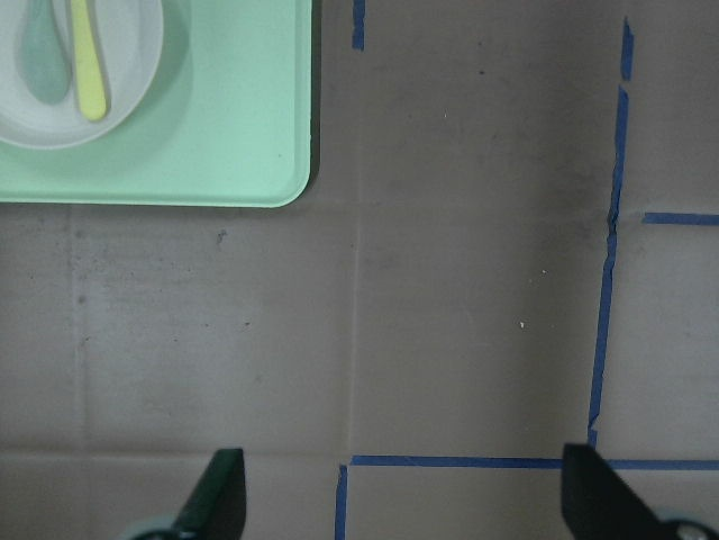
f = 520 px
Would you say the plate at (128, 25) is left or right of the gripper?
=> left
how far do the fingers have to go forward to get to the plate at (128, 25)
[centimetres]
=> 30.2 cm
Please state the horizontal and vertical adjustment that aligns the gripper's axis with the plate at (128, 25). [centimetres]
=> 21.1 cm left / 23.9 cm up
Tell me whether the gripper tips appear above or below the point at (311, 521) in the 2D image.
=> above
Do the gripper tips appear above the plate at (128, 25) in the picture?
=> no
